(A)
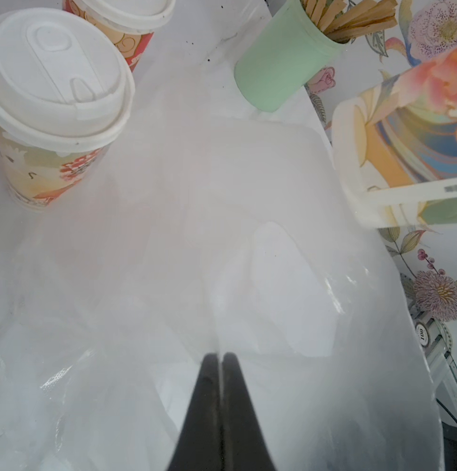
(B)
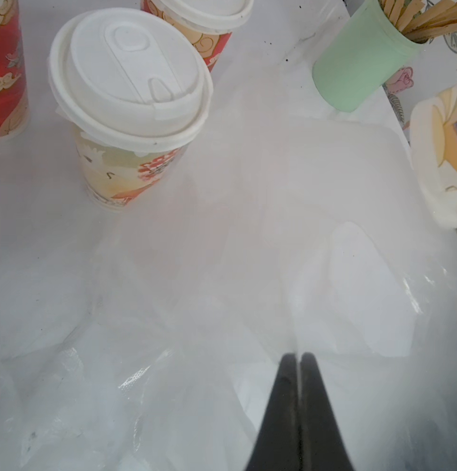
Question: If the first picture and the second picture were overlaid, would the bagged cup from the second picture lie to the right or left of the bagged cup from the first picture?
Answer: Right

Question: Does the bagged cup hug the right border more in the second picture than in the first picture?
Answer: Yes

